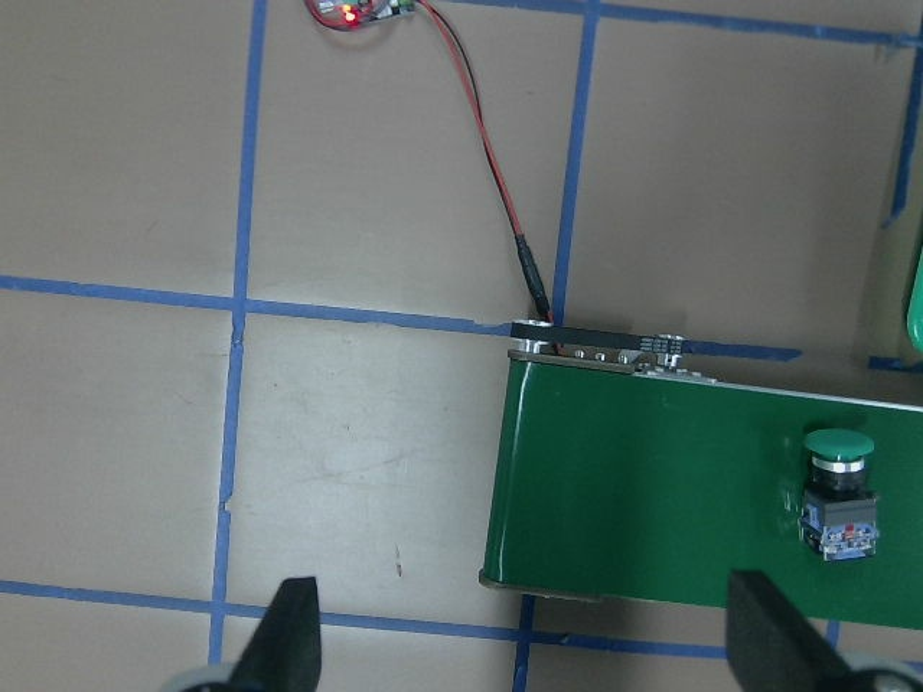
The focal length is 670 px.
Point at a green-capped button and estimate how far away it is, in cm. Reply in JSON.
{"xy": [834, 443], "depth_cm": 43.0}
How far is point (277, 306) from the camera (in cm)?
50.2
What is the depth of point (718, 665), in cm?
52.4
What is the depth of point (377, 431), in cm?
51.0
